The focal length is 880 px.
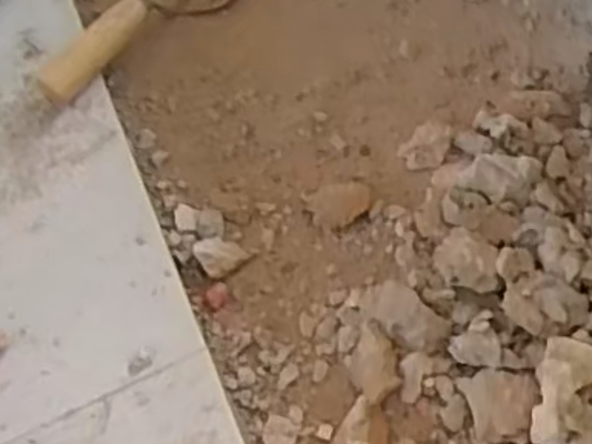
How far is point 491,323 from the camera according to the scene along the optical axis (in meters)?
0.65

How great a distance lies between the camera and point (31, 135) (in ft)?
2.57

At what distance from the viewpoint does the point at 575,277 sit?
63.4 cm

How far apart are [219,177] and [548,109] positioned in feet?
0.94

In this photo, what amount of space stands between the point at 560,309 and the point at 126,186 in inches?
14.36

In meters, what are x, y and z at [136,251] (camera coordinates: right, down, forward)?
(-0.128, 0.023, 0.725)

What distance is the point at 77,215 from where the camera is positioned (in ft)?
2.44

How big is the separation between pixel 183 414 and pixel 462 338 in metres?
0.21

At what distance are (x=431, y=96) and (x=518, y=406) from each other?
28.6 centimetres

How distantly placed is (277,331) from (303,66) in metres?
0.24

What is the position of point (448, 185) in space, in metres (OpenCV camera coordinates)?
(0.125, -0.030, 0.716)

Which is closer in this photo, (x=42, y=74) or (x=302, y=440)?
(x=302, y=440)

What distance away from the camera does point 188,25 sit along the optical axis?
84.2 cm

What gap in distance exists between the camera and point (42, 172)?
766 millimetres

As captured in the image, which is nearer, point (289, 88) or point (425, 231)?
point (425, 231)

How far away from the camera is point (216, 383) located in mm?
672

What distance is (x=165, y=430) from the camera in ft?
2.19

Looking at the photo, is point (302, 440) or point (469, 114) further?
point (469, 114)

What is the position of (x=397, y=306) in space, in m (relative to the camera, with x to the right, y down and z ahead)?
(0.077, 0.064, 0.666)

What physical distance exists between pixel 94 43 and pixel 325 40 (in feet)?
0.67

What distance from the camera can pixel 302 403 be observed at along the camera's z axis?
678mm
